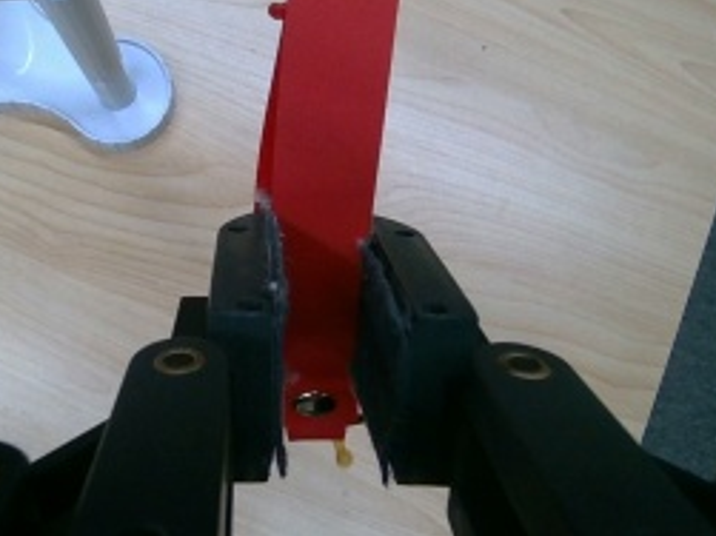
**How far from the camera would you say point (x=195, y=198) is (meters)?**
0.324 m

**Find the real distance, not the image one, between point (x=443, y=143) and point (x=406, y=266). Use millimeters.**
273 mm

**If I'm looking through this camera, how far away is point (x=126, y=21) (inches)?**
12.6 in

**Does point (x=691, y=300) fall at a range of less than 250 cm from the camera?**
Yes

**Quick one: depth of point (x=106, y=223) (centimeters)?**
31.5 cm

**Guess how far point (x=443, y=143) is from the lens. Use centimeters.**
35.2 cm

